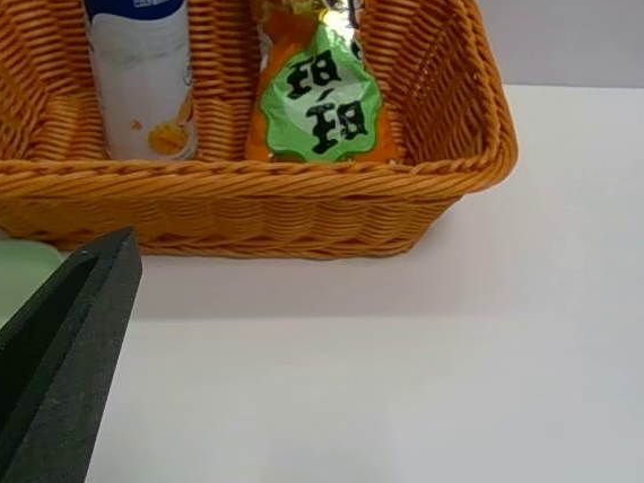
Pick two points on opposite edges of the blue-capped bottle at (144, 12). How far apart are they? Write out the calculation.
Physical size ≈ 4.5 cm
Endpoints: (87, 19), (185, 8)
Apparent size = √((185 − 87)² + (19 − 8)²) = 99 px
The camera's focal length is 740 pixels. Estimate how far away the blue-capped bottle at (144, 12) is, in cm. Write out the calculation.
Distance from the camera = focal length × physical size / apparent size = 740 × 4.5 / 99 = 33.6 cm
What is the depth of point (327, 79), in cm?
36.8
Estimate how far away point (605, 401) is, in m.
0.36
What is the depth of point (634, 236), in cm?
44.1
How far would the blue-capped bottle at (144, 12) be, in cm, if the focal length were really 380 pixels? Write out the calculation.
Distance from the camera = focal length × physical size / apparent size = 380 × 4.5 / 99 = 17.3 cm
